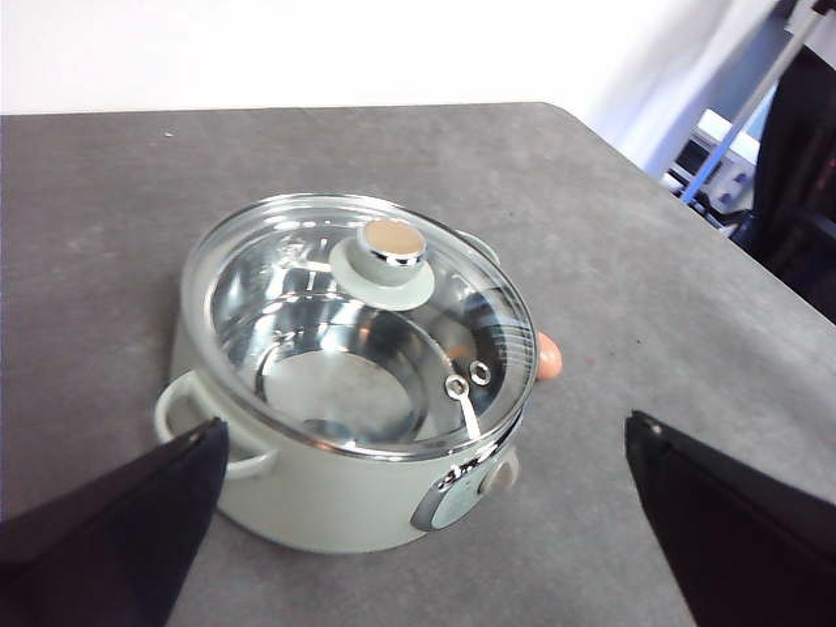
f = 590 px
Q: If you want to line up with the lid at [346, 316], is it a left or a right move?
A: left
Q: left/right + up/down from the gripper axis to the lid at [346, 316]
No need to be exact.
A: left by 7 centimeters, down by 11 centimeters
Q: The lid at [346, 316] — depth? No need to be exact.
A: about 50 centimeters
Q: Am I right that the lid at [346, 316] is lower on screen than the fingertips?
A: no
